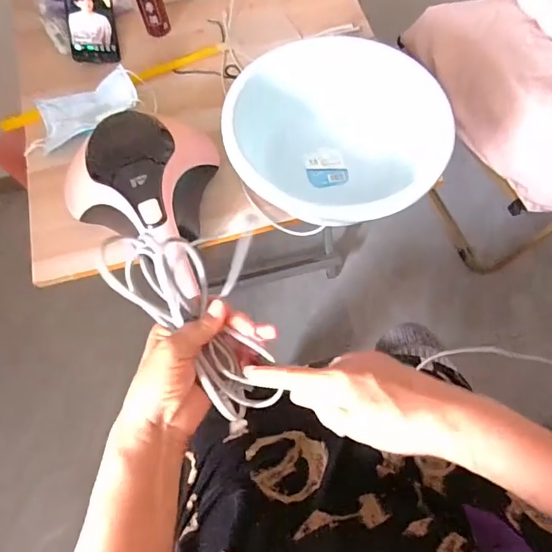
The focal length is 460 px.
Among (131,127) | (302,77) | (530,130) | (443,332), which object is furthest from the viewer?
(443,332)

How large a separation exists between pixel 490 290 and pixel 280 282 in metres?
0.562

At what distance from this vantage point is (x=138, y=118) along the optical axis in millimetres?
581

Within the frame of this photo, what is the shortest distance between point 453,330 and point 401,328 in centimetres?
52.5

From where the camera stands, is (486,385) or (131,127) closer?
(131,127)

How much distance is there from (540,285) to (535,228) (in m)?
0.153

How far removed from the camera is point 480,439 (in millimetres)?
309

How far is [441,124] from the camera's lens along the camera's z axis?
0.585m

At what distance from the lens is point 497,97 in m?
0.792

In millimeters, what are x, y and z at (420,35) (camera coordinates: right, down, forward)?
(292, -486, 910)

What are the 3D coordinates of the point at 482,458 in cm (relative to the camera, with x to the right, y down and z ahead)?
(14.0, 12.4, 30.7)

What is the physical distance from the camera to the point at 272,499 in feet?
1.729

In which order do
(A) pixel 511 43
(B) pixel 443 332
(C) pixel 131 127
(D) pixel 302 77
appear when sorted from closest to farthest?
1. (C) pixel 131 127
2. (D) pixel 302 77
3. (A) pixel 511 43
4. (B) pixel 443 332

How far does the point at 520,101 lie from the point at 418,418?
0.689 m

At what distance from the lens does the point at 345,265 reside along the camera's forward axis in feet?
4.057

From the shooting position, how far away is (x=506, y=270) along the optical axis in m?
1.201

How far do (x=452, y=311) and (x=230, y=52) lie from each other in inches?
30.92

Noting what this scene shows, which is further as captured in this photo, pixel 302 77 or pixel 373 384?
pixel 302 77

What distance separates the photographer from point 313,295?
120.9cm

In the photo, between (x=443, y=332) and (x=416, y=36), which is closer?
(x=416, y=36)

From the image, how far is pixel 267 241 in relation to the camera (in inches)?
46.69

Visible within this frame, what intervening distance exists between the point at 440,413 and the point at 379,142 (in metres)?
0.444

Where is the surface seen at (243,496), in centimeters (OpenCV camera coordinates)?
(-3.7, 25.3, 52.4)
